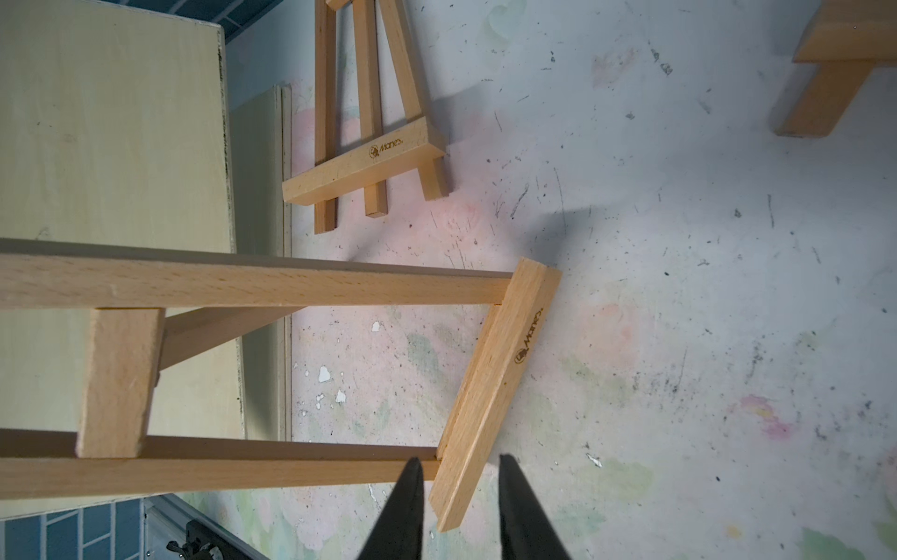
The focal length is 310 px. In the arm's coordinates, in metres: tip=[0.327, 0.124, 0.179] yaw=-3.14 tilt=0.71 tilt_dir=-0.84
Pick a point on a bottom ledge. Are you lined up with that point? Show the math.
Bottom ledge: pixel (500, 369)
Spot straight below the gripper: (565, 371)
Gap right in the image: about -0.030 m
Gap up in the image: about 0.007 m
Image right, in the arm's axes = (cos(yaw), sin(yaw)) = (cos(-3.14), sin(-3.14)) = (-1.000, -0.002)
Image up, in the arm's axes = (-sin(yaw), cos(yaw)) = (0.002, -1.000)
Move = gap right * image right + gap up * image up = -0.030 * (-1.000, -0.002) + 0.007 * (0.002, -1.000) = (0.030, -0.007) m
Target = tip + move = (0.327, 0.124) + (0.030, -0.007) = (0.357, 0.117) m
Length of the move = sqrt(0.030^2 + (-0.007)^2) = 0.031 m
Lined up (within 0.02 m)? 0.031 >= 0.02, so no
